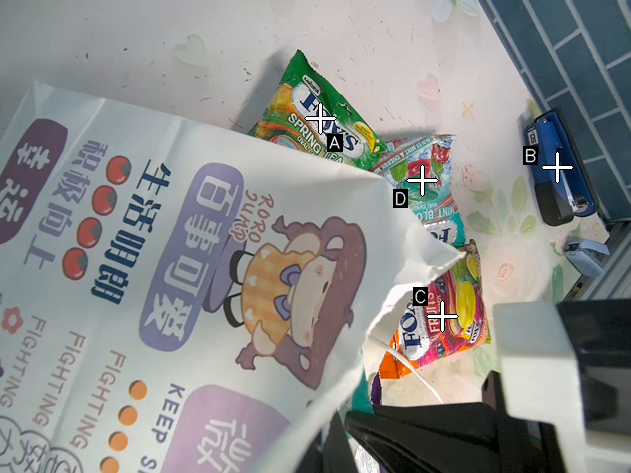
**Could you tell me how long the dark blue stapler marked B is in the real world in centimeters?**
Roughly 15.1 centimeters.

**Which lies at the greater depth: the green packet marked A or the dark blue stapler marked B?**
The dark blue stapler, it's more distant.

